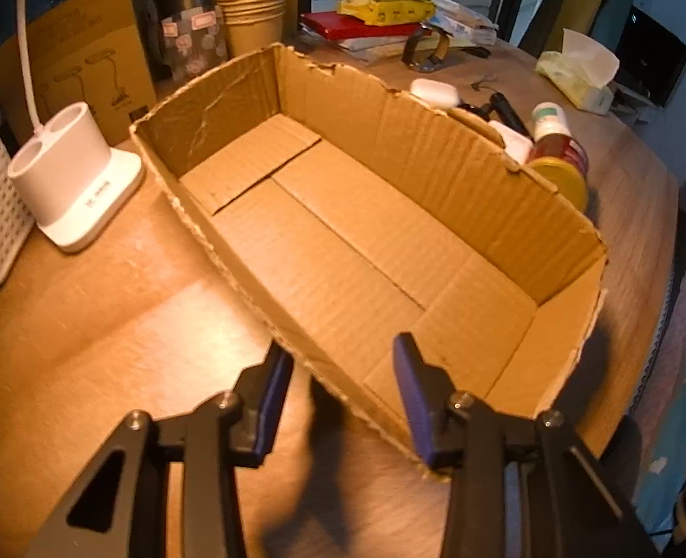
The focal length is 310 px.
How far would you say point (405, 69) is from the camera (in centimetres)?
32.0

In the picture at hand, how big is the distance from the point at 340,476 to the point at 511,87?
1.565 ft

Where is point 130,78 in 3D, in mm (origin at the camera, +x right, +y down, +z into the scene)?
(-201, -186, 194)

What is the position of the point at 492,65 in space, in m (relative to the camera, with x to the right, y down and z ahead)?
(0.236, -0.331, 0.359)

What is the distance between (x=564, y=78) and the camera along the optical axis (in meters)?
0.314

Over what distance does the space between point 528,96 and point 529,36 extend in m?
0.818

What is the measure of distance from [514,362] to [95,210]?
30.4 cm

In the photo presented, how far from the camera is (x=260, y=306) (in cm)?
11.2

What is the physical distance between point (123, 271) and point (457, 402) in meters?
0.206

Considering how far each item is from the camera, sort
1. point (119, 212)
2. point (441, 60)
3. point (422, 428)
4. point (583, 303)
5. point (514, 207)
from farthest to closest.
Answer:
point (441, 60) → point (119, 212) → point (514, 207) → point (583, 303) → point (422, 428)

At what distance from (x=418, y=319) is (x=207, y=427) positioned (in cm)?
12.4

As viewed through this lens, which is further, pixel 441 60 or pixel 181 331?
pixel 441 60

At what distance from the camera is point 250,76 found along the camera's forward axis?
0.188 meters

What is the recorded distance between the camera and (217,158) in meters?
0.210

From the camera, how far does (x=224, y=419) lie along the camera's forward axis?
71 millimetres

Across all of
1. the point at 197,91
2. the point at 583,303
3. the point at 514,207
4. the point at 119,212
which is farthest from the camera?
the point at 119,212

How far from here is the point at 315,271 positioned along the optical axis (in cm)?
17.3

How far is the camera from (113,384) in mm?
134

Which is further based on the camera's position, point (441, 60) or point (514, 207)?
point (441, 60)

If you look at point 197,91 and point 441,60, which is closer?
point 197,91

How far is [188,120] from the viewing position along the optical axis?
17.9 cm

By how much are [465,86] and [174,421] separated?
41.9 centimetres

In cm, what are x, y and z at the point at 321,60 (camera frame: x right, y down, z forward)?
(-2.7, -27.8, 32.5)
